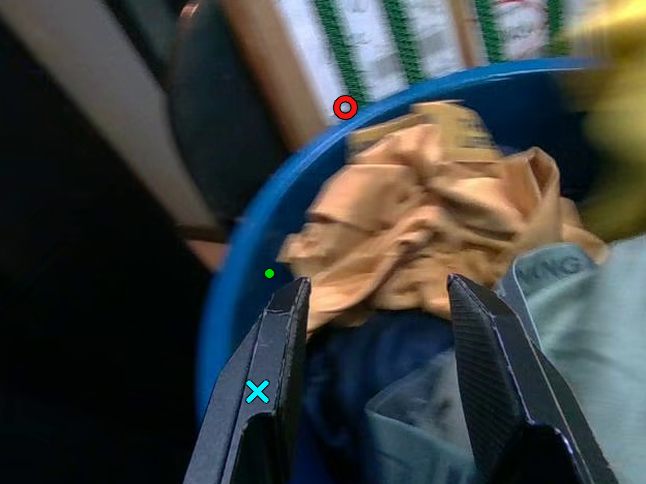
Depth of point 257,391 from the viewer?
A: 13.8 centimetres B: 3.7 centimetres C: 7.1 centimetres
C
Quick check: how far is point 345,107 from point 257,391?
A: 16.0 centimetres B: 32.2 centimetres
B
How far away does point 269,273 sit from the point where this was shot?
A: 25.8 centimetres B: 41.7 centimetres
A
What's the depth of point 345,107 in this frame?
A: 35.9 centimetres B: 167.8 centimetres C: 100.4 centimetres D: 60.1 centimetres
A
